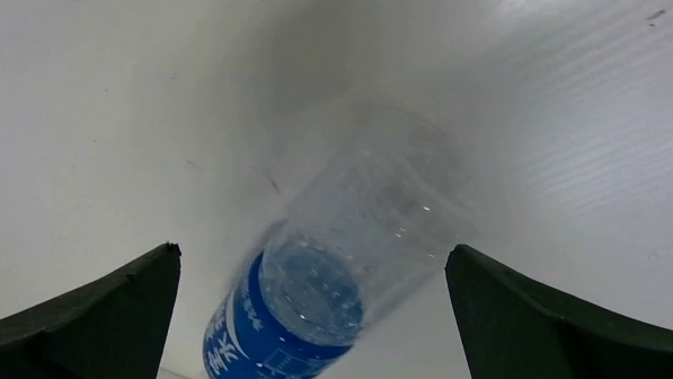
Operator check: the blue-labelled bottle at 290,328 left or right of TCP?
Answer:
Left
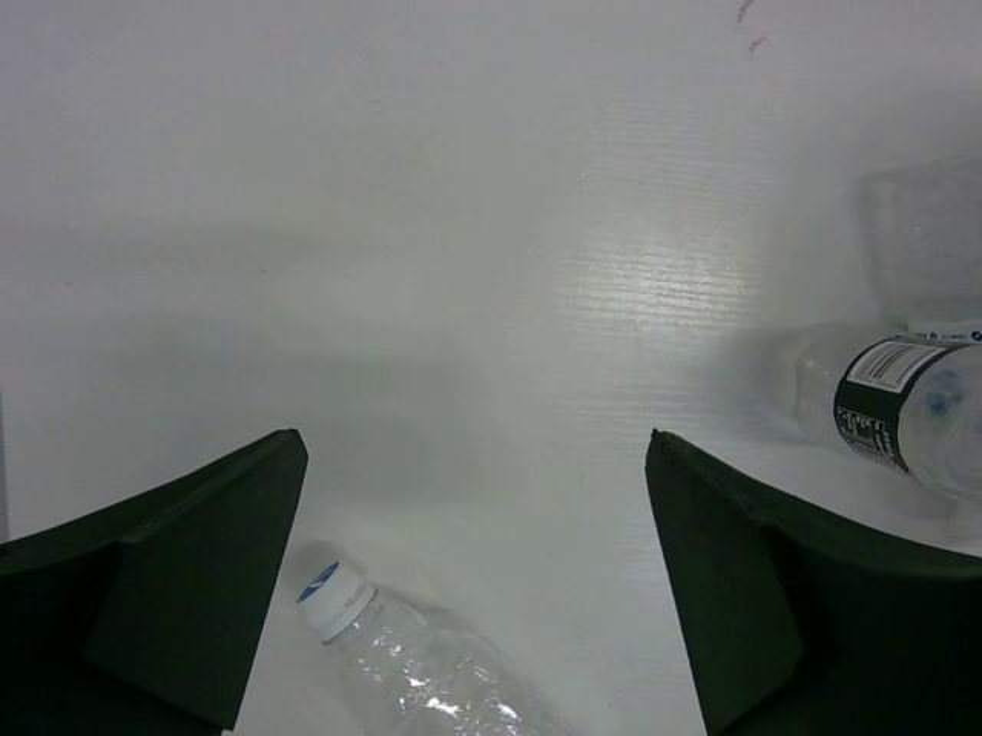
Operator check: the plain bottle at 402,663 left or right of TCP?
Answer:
Left
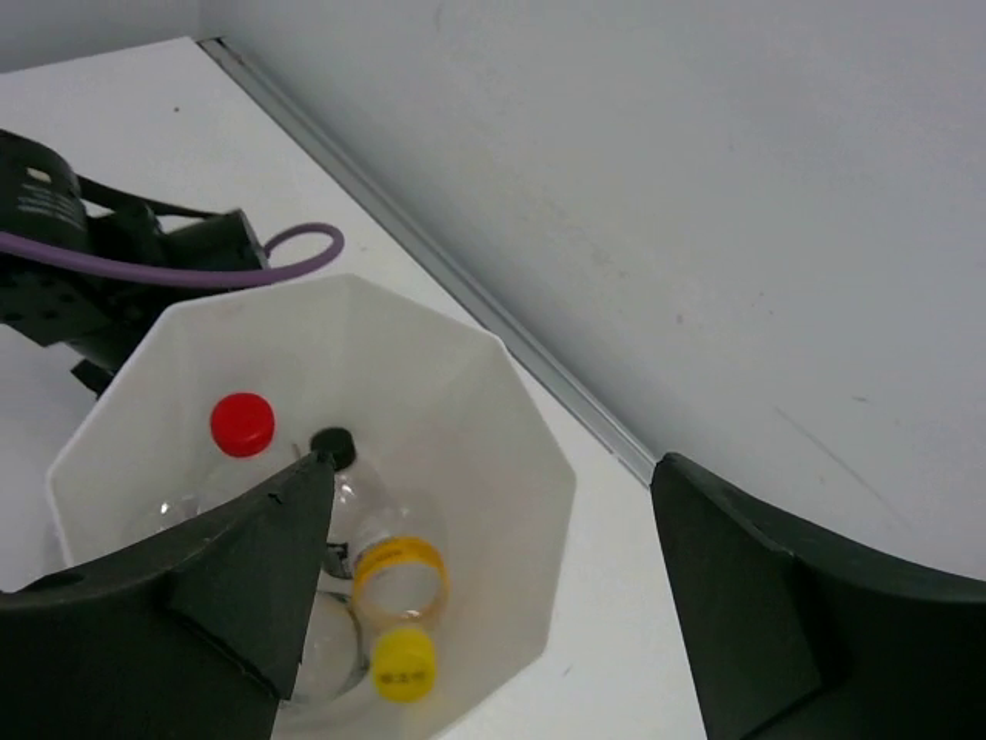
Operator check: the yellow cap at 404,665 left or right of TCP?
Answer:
Left
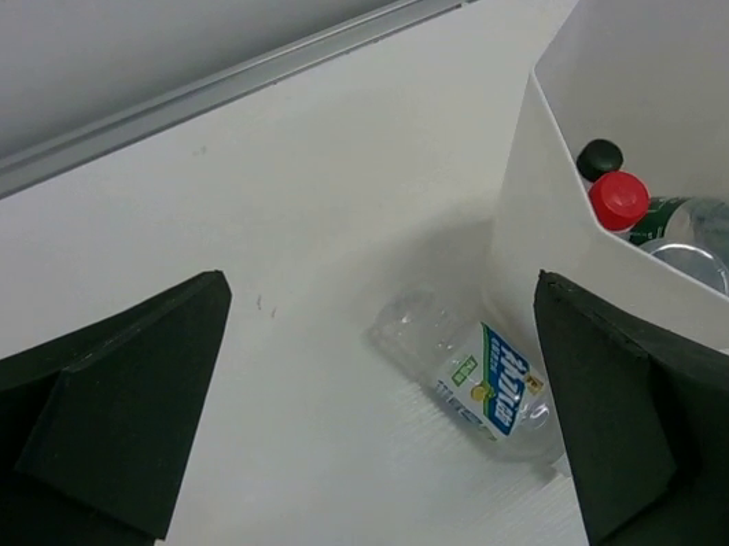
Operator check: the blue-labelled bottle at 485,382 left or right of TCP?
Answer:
Right
